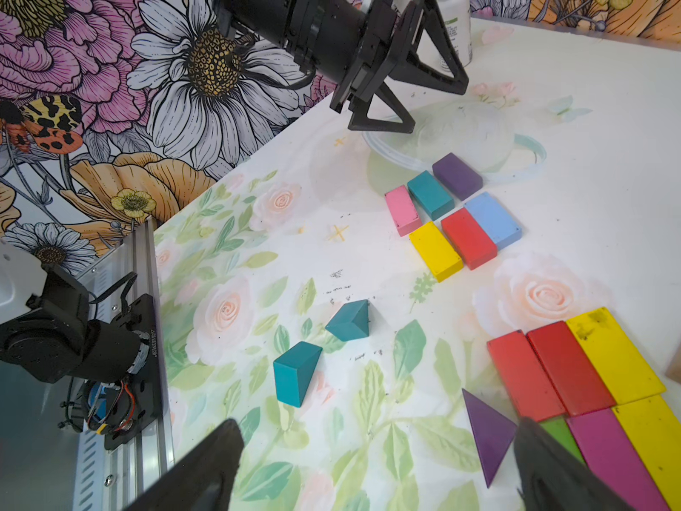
1. Are my fingertips within 3 in of the pink block seen at (612, 458)?
[A] Yes
[B] No
B
2. Are my fingertips within 3 in of the purple triangle?
[A] No
[B] Yes
A
3. Are my fingertips within 10 in of the teal block seen at (294, 366)?
[A] No
[B] Yes
B
